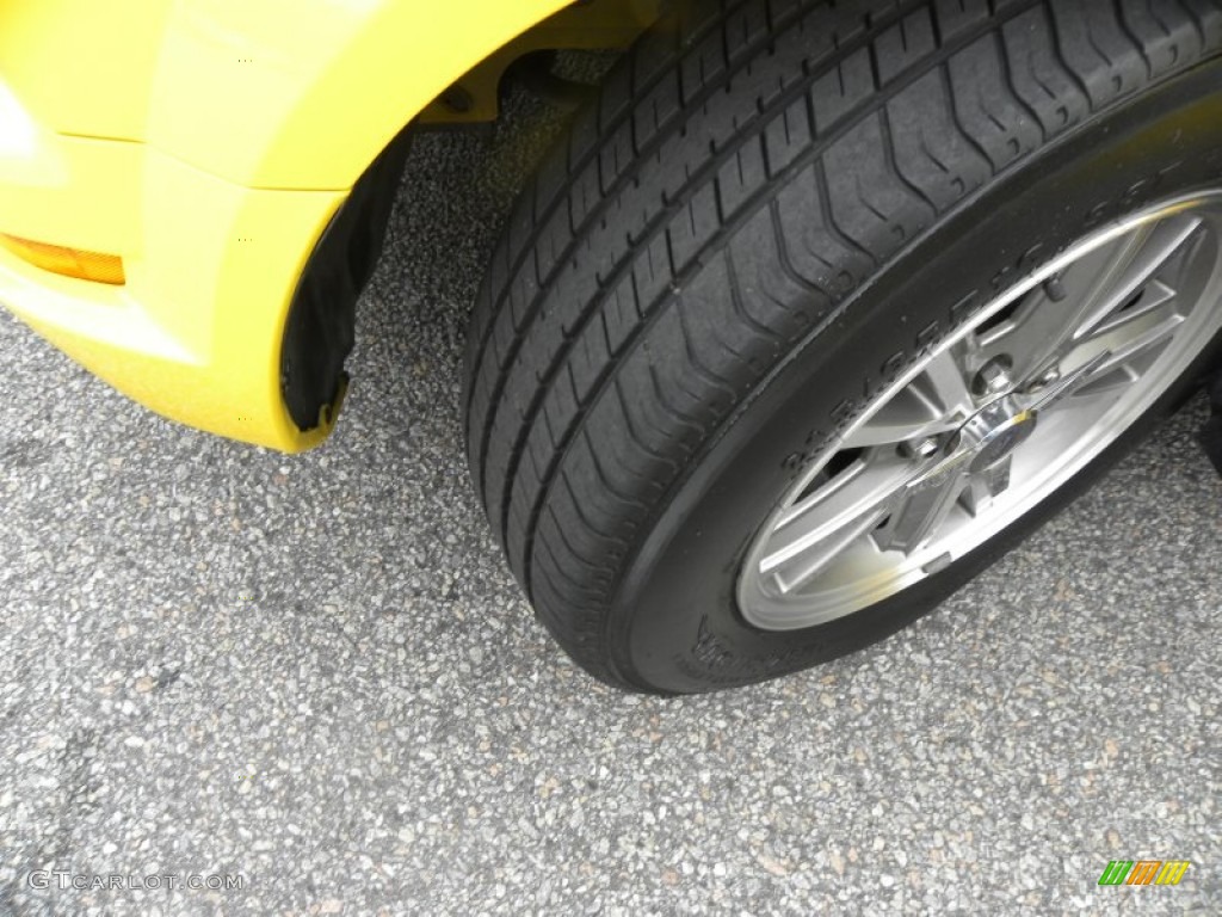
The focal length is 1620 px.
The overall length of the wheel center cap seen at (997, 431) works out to 0.06 meters.
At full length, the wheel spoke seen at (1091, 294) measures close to 0.17 meters.
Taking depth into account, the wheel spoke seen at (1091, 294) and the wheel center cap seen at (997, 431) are 0.13 meters apart.
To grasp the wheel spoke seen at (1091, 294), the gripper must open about 0.04 meters.
